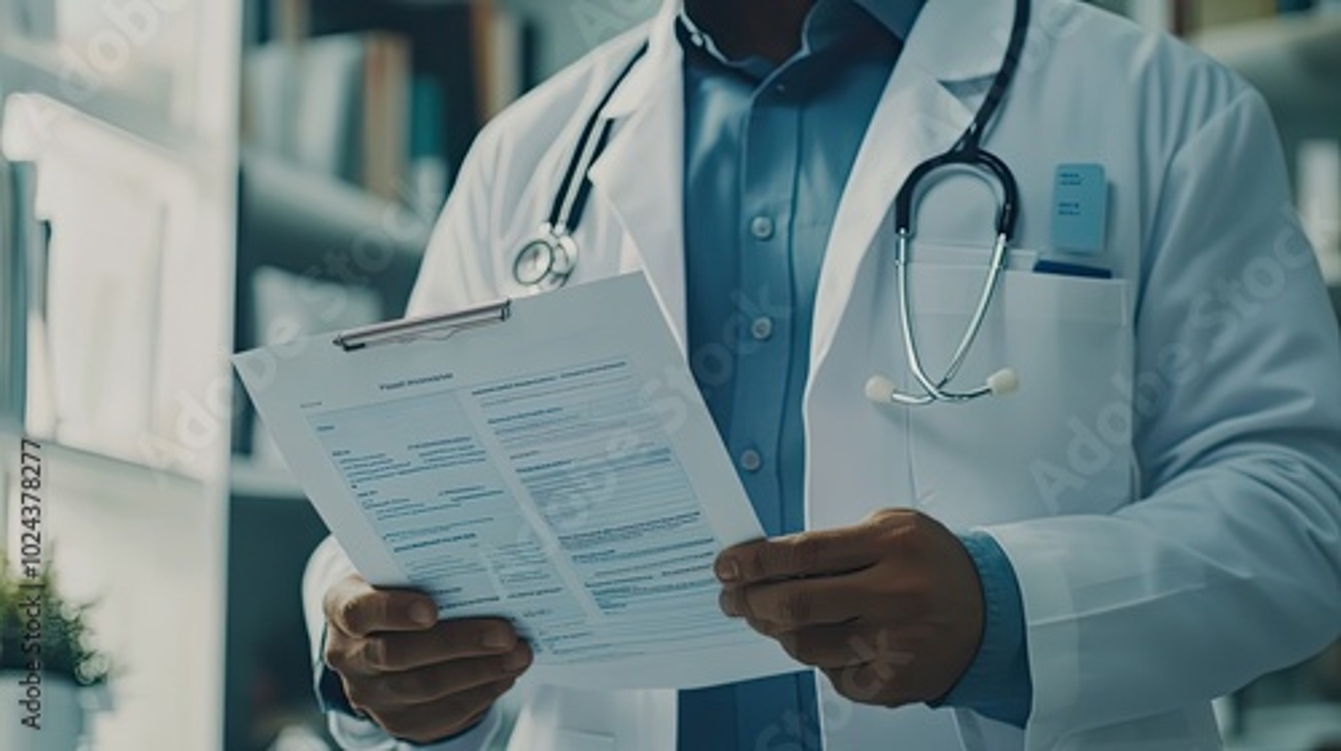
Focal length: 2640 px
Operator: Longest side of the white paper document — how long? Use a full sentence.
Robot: A ruler laid along the white paper document would read about 1.1 ft.
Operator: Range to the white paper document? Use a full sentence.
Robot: Along the camera's viewing axis, the white paper document is 4.5 ft out.
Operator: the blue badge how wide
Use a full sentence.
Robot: The width across the blue badge works out to 0.1 ft.
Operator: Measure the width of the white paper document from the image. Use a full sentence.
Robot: The real-world width of the white paper document is close to 0.7 ft.
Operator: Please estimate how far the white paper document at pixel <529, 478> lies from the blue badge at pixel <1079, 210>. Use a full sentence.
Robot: The distance of the white paper document at pixel <529, 478> from the blue badge at pixel <1079, 210> is about 1.2 ft.
